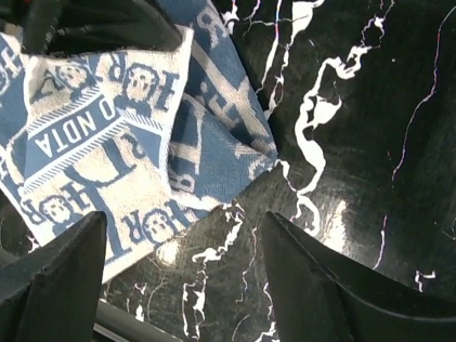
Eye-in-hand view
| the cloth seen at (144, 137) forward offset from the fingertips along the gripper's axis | 4 in |
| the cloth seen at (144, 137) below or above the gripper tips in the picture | above |
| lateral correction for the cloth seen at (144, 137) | left |
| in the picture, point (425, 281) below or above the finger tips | below |
